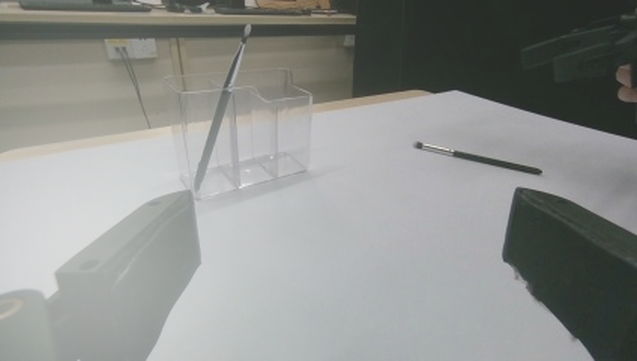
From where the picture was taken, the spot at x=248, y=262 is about 0.238 metres away.
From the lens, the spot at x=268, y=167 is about 0.329 metres away.
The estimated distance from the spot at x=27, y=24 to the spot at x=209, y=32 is 0.456 metres.
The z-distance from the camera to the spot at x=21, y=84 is 1.121 metres.
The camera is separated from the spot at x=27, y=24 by 0.811 metres.
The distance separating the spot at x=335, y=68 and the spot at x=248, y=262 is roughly 1.849 metres.
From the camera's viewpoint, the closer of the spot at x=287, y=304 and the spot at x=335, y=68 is the spot at x=287, y=304.
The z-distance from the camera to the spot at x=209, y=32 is 1.061 metres.
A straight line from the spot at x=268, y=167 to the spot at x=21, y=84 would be 1.298 metres long.
